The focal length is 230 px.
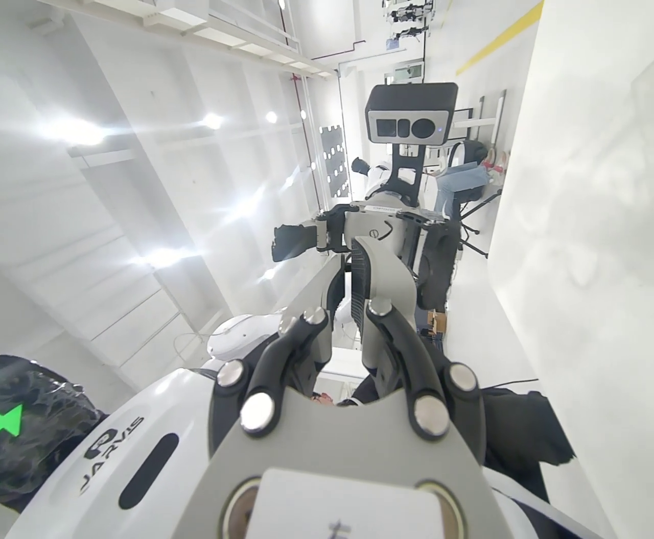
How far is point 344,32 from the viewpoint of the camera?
5146 millimetres

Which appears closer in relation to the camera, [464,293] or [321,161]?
[464,293]

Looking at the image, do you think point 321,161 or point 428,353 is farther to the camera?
point 321,161

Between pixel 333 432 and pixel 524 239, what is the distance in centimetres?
39.5

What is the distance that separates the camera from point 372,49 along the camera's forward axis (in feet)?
17.023

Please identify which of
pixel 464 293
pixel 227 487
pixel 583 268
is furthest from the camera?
pixel 464 293

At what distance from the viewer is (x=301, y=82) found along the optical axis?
5530 millimetres

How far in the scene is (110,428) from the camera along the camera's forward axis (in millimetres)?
313

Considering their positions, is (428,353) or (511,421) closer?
(428,353)

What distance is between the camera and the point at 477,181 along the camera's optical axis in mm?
2137

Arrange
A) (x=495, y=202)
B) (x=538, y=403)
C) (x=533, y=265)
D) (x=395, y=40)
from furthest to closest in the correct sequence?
(x=395, y=40) > (x=495, y=202) > (x=538, y=403) > (x=533, y=265)

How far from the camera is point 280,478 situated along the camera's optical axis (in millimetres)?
49

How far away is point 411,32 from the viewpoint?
16.436ft

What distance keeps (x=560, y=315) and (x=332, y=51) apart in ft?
22.924

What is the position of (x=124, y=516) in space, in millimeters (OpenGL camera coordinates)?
(-249, -296, -249)

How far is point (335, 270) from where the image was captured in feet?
0.354

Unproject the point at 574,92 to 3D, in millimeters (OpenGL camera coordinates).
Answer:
(250, 175, -250)

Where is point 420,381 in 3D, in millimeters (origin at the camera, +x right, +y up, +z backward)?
(21, -36, -64)

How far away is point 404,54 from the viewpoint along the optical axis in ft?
16.755

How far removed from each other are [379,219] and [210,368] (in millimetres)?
474

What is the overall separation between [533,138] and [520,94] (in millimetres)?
2171

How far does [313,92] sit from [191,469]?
697.1 centimetres

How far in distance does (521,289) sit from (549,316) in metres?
0.072
